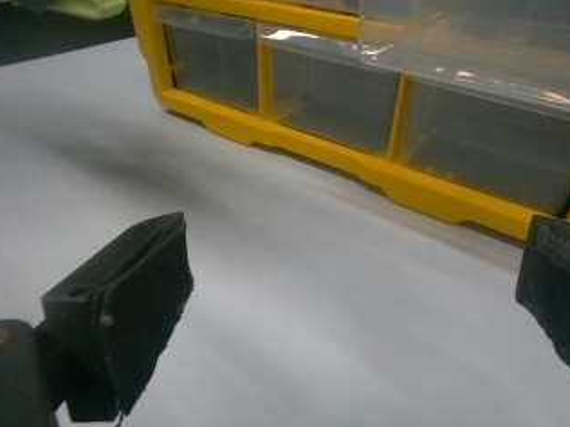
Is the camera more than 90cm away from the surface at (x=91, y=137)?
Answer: no
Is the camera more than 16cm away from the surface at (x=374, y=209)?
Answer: yes
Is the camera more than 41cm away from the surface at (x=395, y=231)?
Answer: no
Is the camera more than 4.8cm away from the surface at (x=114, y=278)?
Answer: yes
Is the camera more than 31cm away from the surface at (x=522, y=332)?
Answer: no
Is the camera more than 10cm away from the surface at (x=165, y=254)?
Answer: no
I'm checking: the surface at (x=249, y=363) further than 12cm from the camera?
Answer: yes
